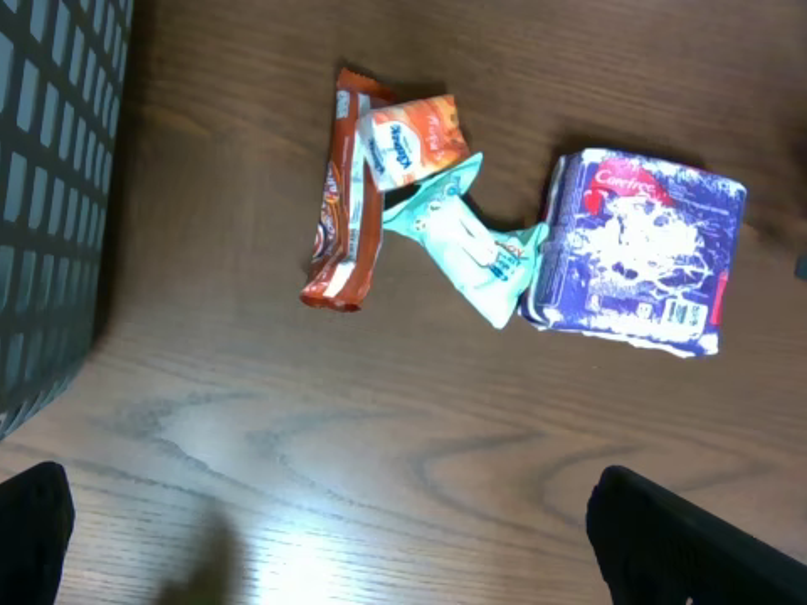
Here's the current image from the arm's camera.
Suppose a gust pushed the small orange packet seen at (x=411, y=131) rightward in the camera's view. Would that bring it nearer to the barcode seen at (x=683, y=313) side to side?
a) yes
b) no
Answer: a
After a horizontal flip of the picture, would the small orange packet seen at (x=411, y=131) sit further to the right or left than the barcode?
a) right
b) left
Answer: a
